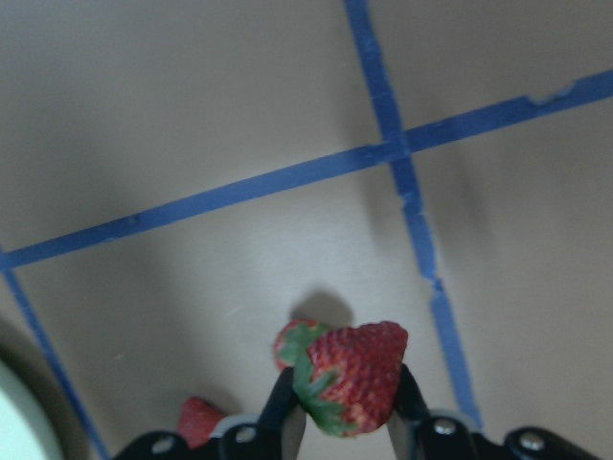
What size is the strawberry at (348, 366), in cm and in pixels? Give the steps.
True span: about 3.2 cm
Edge pixels: (334, 435), (356, 328)
Span in pixels = sqrt((356 - 334)^2 + (435 - 328)^2) = 109 px
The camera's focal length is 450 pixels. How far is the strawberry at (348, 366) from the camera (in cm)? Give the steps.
Depth = focal length * true span / span in pixels = 450 * 3.2 / 109 = 13.2 cm
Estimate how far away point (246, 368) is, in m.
0.244
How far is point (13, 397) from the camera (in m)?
0.261
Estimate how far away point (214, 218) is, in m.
0.219
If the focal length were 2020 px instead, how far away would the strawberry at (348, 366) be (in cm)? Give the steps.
Depth = focal length * true span / span in pixels = 2020 * 3.2 / 109 = 59.3 cm
